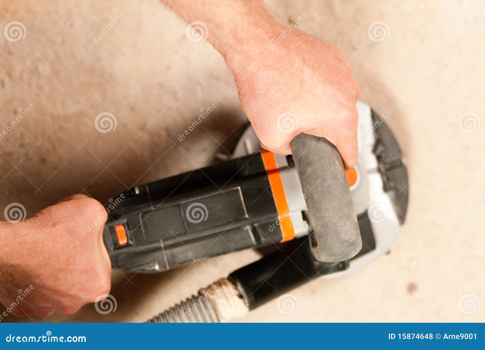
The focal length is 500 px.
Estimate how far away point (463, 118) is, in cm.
74.7
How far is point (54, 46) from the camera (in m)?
0.743
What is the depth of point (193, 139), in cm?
73.7
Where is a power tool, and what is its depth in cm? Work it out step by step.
Location: (265, 217)
Edge pixels: (110, 256), (406, 184)
Span in pixels = sqrt((406 - 110)**2 + (256 - 184)**2) = 305 px
Real span ~ 33.9 cm
Distance = focal length * real span / span in pixels = 500 * 33.9 / 305 = 55.6 cm
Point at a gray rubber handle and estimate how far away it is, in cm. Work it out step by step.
Location: (326, 197)
Edge pixels: (308, 134), (344, 259)
Span in pixels = sqrt((344 - 308)**2 + (259 - 134)**2) = 130 px
Real span ~ 11.7 cm
Distance = focal length * real span / span in pixels = 500 * 11.7 / 130 = 45.0 cm
